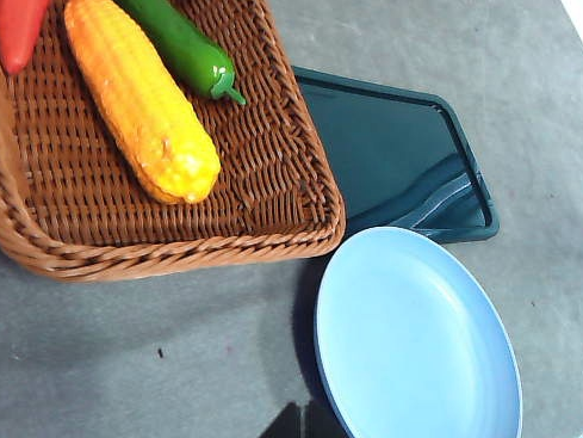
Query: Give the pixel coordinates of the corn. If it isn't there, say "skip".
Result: [143, 102]
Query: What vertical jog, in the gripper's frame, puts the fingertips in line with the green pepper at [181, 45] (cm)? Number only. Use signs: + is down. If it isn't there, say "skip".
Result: -9.3
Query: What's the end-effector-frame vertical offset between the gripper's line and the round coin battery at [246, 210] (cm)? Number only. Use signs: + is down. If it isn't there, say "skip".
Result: skip
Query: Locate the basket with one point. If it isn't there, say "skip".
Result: [44, 244]
